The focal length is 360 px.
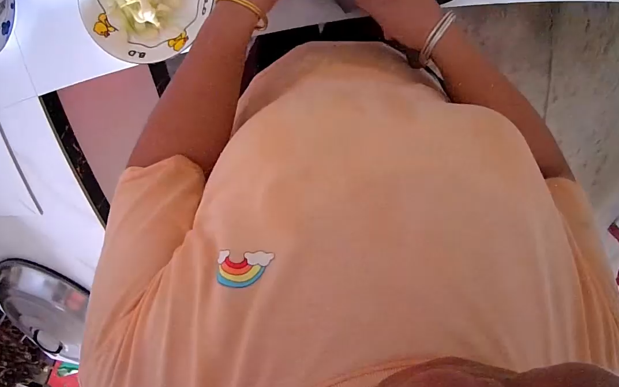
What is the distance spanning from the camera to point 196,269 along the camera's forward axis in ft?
0.66

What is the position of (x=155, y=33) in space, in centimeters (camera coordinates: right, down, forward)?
(-21.4, -21.9, 42.2)

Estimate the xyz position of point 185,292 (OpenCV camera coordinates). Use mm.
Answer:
(-70, 59, 192)

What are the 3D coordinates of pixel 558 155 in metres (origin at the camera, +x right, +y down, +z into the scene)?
(0.285, -0.029, 0.330)

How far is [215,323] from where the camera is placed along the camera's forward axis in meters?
0.18

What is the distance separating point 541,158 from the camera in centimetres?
32.2

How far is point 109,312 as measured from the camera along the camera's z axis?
195mm

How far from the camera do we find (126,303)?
19.7 cm

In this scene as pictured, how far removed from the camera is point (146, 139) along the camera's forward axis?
1.092ft

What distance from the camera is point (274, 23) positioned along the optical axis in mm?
416

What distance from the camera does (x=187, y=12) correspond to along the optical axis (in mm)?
414

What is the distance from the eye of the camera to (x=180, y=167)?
31.0 cm
